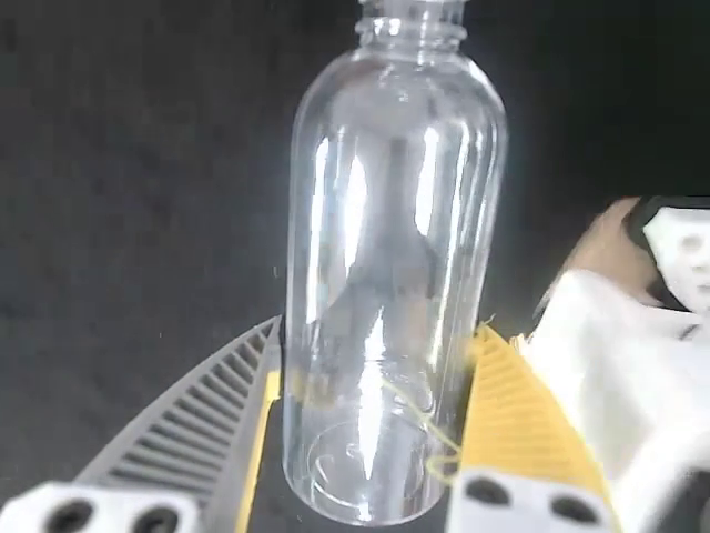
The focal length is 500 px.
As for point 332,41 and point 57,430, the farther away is point 57,430.
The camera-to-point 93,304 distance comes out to 24.4 centimeters.
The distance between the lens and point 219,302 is 22.6 centimeters.
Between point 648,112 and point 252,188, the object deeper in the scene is point 252,188.
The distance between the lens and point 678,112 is 15.9 centimeters.
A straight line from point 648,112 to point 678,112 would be 0.9 centimeters long.
